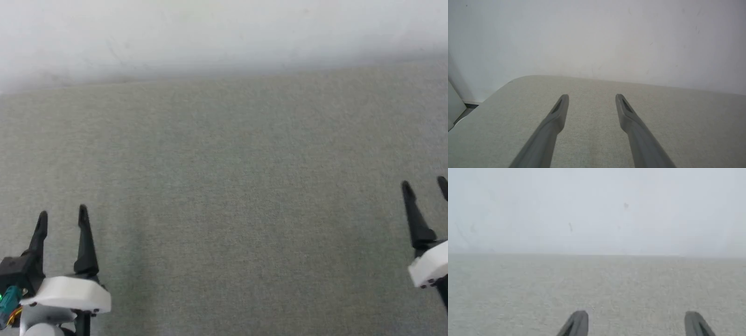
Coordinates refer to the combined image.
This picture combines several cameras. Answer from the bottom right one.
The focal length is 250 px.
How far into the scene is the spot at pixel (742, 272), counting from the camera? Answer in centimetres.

About 33 centimetres

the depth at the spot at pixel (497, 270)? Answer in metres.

About 0.39 metres

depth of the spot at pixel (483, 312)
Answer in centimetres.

About 29 centimetres

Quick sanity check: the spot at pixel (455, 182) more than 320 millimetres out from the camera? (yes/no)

Yes

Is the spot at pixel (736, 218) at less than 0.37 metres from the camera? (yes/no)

No

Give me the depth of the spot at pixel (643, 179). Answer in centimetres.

About 48 centimetres

